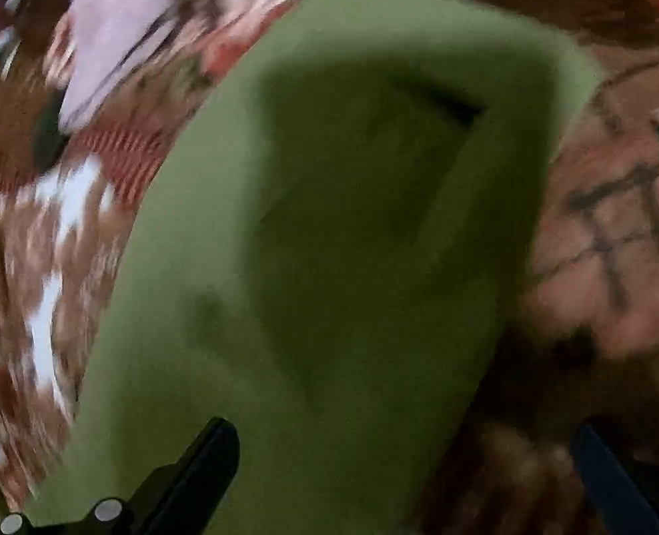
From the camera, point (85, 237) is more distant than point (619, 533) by 18.9 cm.
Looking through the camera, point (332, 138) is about 13.5 cm away.
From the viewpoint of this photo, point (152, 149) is 21.6 cm away.
